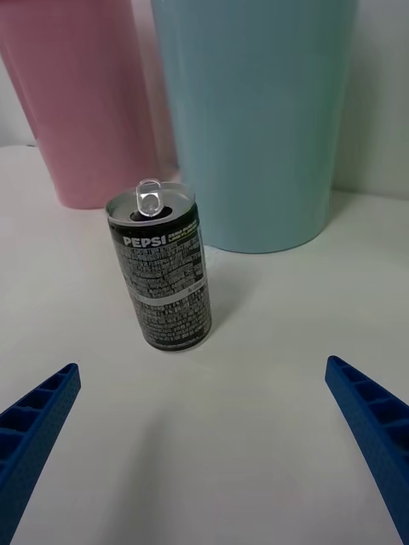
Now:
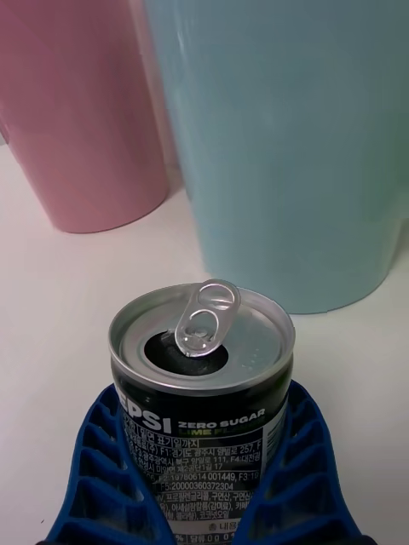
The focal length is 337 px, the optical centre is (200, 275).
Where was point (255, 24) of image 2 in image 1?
[226, 49]
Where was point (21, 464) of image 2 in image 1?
[59, 340]
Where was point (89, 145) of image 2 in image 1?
[101, 135]
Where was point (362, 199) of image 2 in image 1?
[295, 163]
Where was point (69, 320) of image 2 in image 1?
[84, 262]
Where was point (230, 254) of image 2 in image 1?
[209, 206]
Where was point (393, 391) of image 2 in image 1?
[318, 290]
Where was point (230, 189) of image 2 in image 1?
[210, 155]
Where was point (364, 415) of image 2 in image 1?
[298, 302]
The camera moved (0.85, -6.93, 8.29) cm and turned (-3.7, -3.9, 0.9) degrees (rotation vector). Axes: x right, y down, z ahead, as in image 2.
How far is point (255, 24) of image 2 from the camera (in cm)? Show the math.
In image 1: (226, 49)
Lens distortion: too large to triangulate
Depth ≈ 12.5 cm
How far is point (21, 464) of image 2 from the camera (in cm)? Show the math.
In image 1: (59, 340)
Lens distortion: too large to triangulate
Depth ≈ 18.1 cm
